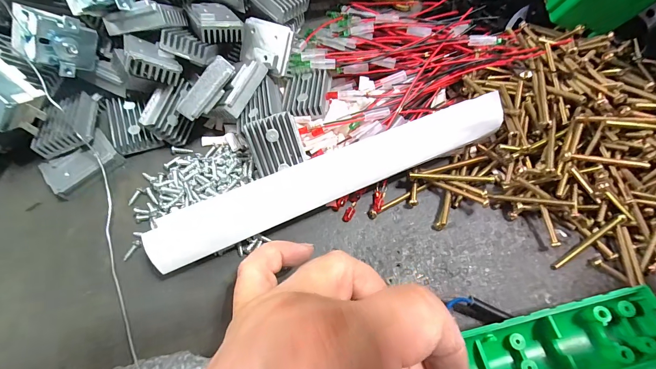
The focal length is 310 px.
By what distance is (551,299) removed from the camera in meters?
0.174

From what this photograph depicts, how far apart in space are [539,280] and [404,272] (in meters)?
0.078

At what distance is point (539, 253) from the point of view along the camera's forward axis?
18.7cm

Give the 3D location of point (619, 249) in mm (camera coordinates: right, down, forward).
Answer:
(177, 40, 186)

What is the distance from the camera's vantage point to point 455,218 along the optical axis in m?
0.203

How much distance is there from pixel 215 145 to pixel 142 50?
76 mm

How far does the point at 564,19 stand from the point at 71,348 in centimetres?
37.4

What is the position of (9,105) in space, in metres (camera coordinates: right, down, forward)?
(-0.181, -0.045, 0.174)

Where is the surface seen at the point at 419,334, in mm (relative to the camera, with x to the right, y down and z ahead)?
(29, 48, 98)

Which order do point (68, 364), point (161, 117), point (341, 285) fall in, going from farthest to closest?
point (161, 117) → point (68, 364) → point (341, 285)

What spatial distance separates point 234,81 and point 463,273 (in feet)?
0.633

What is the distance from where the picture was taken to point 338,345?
8.7 cm

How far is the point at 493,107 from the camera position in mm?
194

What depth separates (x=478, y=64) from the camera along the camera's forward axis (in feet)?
0.725

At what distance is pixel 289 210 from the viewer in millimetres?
196

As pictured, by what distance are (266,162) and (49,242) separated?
0.157m

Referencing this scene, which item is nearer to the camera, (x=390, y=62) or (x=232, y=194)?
(x=232, y=194)

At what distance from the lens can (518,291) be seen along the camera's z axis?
179 millimetres

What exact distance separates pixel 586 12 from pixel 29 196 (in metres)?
0.403

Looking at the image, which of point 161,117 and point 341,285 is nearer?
point 341,285

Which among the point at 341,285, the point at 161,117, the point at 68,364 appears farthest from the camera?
the point at 161,117

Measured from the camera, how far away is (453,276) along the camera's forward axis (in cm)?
18.8
